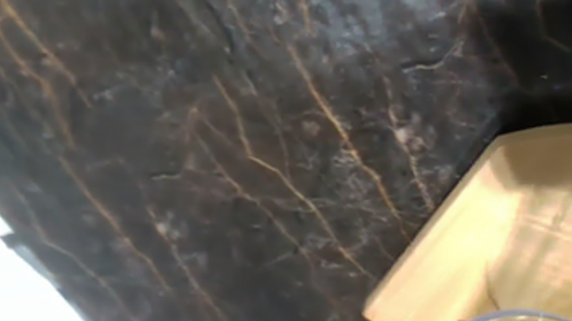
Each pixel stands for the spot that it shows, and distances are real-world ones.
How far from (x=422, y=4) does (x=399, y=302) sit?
15.5 centimetres

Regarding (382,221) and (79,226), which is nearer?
(382,221)

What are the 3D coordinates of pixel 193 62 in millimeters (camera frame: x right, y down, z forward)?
(-43, -46, 345)

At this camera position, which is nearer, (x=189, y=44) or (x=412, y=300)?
(x=189, y=44)

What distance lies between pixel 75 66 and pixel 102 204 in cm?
8.0

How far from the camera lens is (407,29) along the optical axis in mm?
309

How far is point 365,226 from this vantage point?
0.364 metres

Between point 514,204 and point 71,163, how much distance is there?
0.229 metres

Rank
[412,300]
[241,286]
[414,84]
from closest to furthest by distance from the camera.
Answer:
[414,84] < [412,300] < [241,286]

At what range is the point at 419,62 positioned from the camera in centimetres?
31.5

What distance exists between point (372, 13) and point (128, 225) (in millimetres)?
185

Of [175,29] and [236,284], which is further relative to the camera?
[236,284]

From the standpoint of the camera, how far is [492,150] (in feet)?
1.058

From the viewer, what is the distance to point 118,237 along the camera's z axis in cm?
41.4

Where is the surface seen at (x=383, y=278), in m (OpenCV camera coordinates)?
(0.051, 0.062, 0.378)

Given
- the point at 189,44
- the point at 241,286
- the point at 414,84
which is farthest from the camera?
the point at 241,286

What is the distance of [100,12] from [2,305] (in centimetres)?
22.5

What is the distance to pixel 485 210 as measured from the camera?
0.336 m

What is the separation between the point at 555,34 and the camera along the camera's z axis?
0.294 meters

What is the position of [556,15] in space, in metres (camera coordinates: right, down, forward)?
(0.108, -0.058, 0.290)

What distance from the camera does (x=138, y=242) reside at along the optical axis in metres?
0.412

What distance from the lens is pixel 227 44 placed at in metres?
0.336

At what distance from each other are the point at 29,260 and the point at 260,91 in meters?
0.196
